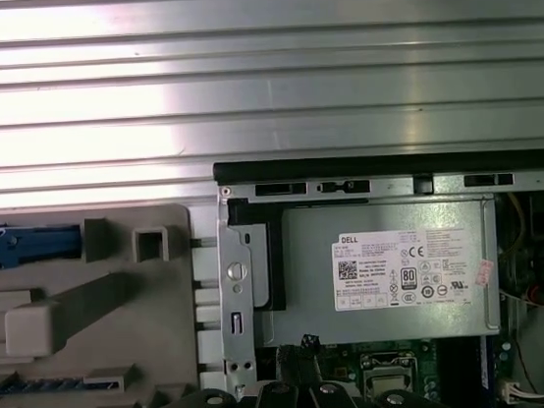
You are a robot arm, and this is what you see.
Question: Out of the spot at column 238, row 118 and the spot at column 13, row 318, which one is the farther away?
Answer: spot at column 238, row 118

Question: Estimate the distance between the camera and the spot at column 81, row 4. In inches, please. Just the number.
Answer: 14.7

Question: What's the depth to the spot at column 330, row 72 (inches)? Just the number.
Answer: 14.8

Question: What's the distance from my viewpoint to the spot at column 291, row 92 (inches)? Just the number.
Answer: 14.7

